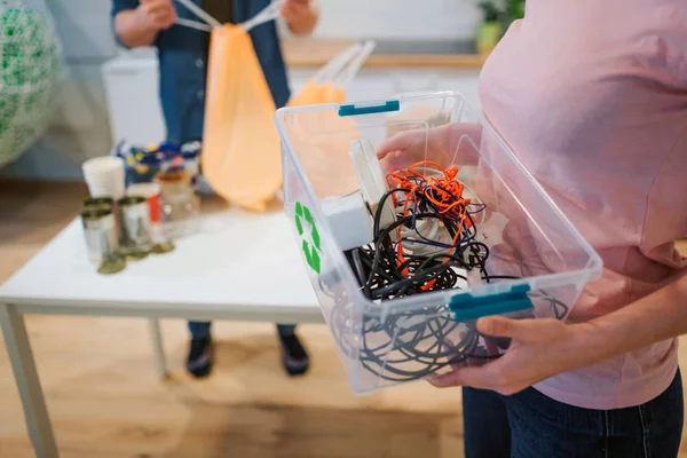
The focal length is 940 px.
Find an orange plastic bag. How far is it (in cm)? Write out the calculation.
Position in the image: (238, 123)
Opposite edges: (229, 24), (252, 210)
Apparent size = sqrt((252 - 229)**2 + (210 - 24)**2) = 187 px
Physical size ~ 45.4 cm
Distance from the camera = focal length * physical size / apparent size = 940 * 45.4 / 187 = 228.2 cm
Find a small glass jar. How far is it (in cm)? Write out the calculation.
Position in the image: (178, 204)
Opposite edges: (173, 171), (182, 236)
Apparent size = sqrt((182 - 173)**2 + (236 - 171)**2) = 66 px
Physical size ~ 14.9 cm
Distance from the camera = focal length * physical size / apparent size = 940 * 14.9 / 66 = 212.2 cm
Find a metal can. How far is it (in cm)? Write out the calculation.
Position in the image: (102, 239)
Opposite edges: (93, 208), (111, 273)
Apparent size = sqrt((111 - 93)**2 + (273 - 208)**2) = 67 px
Physical size ~ 14.2 cm
Distance from the camera = focal length * physical size / apparent size = 940 * 14.2 / 67 = 199.2 cm
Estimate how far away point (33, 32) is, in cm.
305.5
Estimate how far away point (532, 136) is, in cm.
143.2
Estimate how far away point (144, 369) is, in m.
2.651
